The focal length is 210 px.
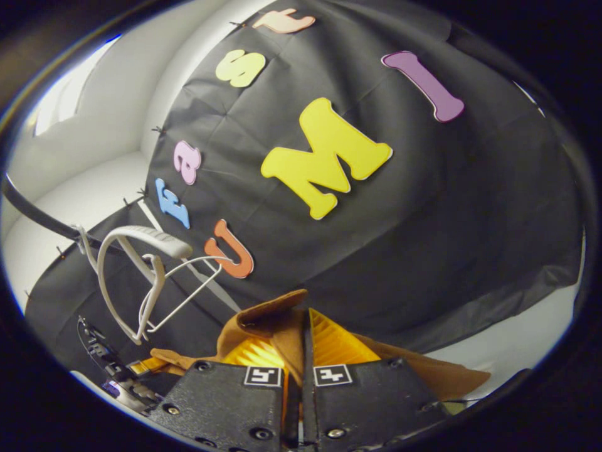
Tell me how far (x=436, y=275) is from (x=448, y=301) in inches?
7.60

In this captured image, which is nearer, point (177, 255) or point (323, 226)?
point (177, 255)

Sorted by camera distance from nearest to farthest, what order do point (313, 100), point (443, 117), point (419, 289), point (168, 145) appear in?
point (443, 117) → point (313, 100) → point (419, 289) → point (168, 145)

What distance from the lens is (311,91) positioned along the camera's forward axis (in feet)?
1.545

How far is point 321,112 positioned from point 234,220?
1.808 feet

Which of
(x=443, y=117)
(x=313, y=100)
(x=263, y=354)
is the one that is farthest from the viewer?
(x=313, y=100)

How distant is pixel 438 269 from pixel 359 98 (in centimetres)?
65.2

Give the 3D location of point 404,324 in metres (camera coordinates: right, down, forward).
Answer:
(0.460, 0.492, 0.699)

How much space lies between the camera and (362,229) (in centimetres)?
58.7

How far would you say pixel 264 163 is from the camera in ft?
2.051

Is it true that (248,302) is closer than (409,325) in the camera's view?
No

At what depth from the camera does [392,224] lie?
1.790 ft

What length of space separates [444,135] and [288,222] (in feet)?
1.904

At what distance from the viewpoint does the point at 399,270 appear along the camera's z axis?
60.0 cm

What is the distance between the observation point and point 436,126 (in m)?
0.373

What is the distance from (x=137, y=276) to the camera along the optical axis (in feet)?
2.757

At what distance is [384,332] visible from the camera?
2.445ft

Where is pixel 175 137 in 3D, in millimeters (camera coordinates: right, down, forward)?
(-641, -523, 783)

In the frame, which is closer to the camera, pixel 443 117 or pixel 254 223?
pixel 443 117

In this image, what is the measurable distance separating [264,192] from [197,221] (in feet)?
1.478

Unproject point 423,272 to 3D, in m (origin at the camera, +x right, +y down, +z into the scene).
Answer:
(0.422, 0.179, 0.578)

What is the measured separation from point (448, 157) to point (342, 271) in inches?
21.03

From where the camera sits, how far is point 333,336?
9.6 cm
